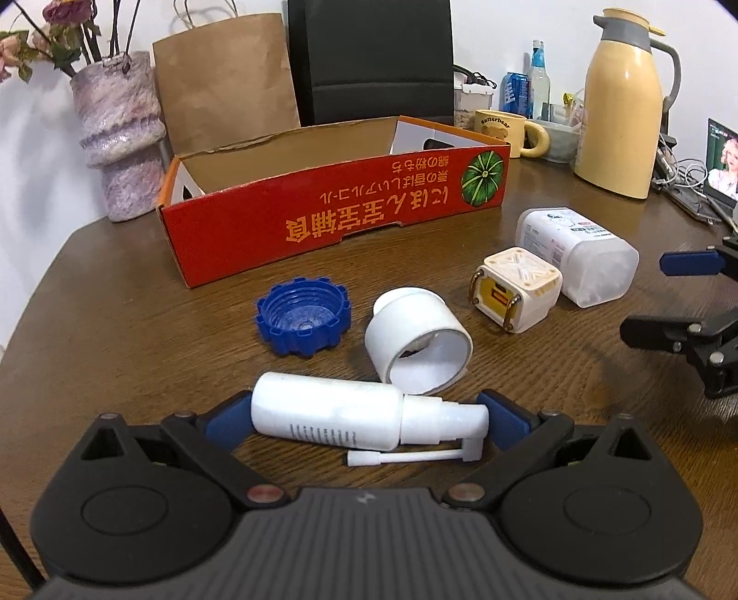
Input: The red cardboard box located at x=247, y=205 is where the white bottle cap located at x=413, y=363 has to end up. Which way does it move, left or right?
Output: Left
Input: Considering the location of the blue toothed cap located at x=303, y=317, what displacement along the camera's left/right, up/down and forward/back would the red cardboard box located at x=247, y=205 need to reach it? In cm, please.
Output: Right: 4.9 cm, down: 7.9 cm, back: 3.5 cm
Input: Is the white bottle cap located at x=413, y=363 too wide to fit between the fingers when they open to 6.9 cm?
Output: No
